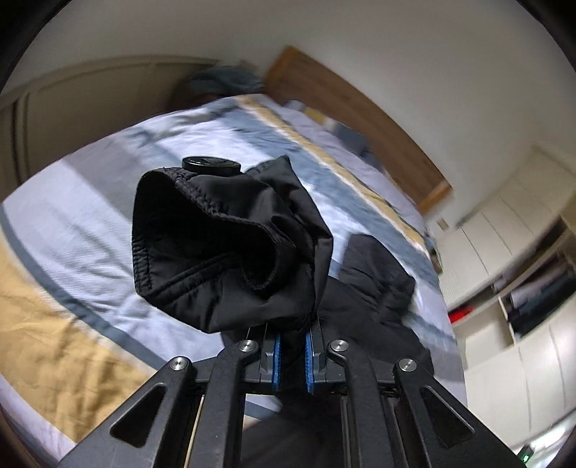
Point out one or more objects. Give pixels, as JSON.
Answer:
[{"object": "striped duvet", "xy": [90, 215]}]

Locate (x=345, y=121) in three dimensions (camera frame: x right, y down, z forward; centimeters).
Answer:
(41.4, -94.1, 148.0)

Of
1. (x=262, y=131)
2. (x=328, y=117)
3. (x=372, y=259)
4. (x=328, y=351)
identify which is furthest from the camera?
(x=328, y=117)

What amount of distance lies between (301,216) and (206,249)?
49mm

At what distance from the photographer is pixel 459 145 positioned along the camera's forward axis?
4.559 ft

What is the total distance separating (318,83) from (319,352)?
176.9 centimetres

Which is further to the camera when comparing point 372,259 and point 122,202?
point 372,259

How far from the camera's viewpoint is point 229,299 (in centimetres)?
8.7

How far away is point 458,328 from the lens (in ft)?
4.96

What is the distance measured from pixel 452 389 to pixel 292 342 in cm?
99.7

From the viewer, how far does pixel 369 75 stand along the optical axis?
1.23m

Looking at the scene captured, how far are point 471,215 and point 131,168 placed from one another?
2.66 m

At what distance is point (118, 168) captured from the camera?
342 millimetres

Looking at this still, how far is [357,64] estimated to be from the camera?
119.6cm

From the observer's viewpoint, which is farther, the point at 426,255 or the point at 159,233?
the point at 426,255

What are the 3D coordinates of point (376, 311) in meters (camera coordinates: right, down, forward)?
(0.216, 0.173, 0.523)

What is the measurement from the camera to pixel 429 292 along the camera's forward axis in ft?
3.31

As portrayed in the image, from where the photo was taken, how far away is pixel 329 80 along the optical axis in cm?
130.0
